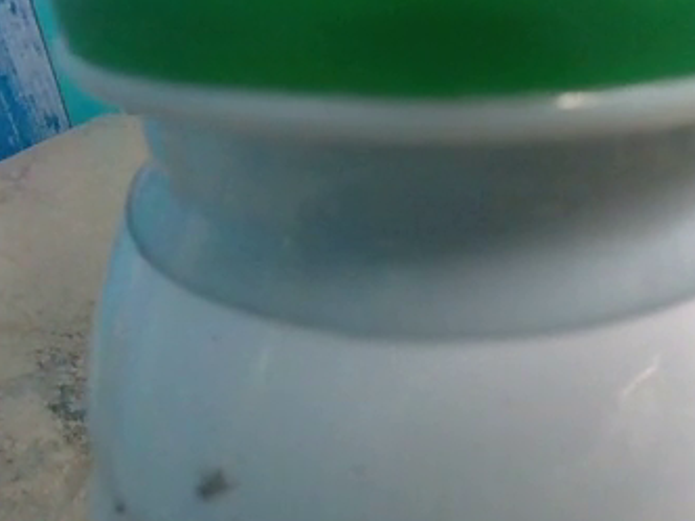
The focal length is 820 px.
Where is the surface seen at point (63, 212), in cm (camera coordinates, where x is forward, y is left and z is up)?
(56.2, 18.0, 3.0)

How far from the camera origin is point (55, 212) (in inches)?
22.18

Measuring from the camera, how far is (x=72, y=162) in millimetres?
652

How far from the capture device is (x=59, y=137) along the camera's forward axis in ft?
2.362

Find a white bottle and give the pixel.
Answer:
(451, 486)

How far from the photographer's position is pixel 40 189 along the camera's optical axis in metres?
0.605

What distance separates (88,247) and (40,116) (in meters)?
0.273

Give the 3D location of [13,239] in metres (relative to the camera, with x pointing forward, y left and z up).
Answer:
(0.526, 0.198, 0.011)

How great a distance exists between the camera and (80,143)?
27.40 inches

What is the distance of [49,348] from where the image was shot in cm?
39.9

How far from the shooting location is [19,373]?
0.383 meters

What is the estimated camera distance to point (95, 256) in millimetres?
489
